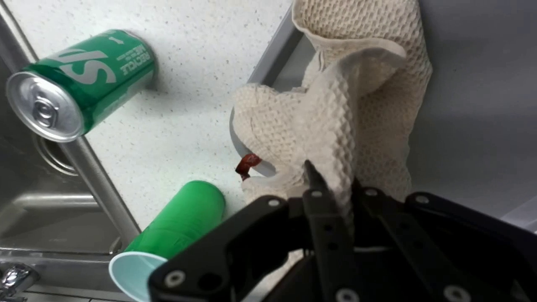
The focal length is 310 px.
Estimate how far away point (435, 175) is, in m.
0.296
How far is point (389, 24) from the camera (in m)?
0.212
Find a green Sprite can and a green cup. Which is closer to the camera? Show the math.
Green Sprite can: at (69, 89), depth ≈ 20.1 cm
Green cup: at (189, 216), depth ≈ 31.7 cm
Depths: 20.1 < 31.7
Closer to the camera: green Sprite can
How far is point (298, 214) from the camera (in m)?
0.117
